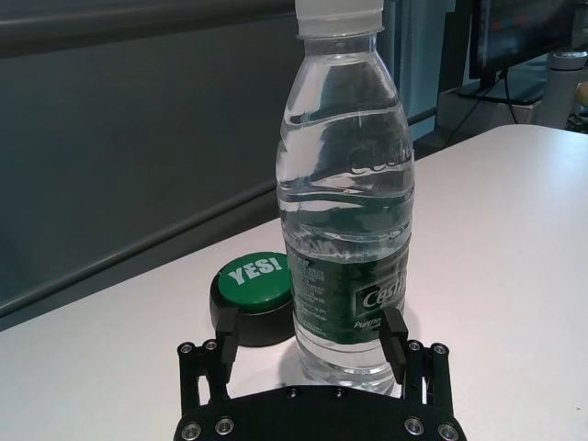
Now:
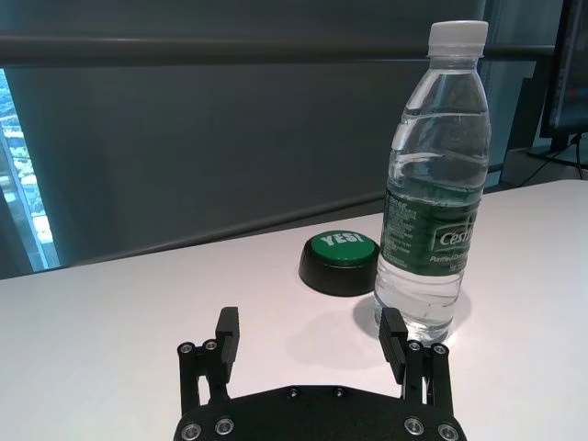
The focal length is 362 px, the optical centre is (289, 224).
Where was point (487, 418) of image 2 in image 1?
out of view
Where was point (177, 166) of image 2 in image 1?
[75, 172]
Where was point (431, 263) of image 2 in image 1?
[356, 329]
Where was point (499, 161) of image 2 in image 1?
[432, 105]
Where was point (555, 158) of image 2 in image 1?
[486, 96]
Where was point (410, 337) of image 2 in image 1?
hidden
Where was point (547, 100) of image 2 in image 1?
[472, 38]
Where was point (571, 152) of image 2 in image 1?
[501, 88]
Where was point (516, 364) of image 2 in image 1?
[478, 408]
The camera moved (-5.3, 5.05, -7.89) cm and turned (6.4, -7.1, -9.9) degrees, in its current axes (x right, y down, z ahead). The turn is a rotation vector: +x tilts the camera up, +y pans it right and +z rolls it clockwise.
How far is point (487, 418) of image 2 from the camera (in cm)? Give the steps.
Match in image 1: out of view, so can't triangulate
Estimated depth ≈ 22.8 cm
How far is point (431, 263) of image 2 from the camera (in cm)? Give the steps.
Match in image 1: (356, 329)
Lens distortion: small
With the camera's turn undone = (356, 329) rotated by (-6.4, 7.1, 9.9) degrees = (383, 393)
Disparity in y = 393 - 263 = 130 px
Pixels from centre = 393 - 224 = 169 px
Depth = (focal length * move down - pixels from centre * move ahead) / disparity = (362 * 5.05 - 169 * (-7.89)) / 130 = (1828.1 - (-1333.41)) / 130 = 3161.51 / 130 = 24.3 cm
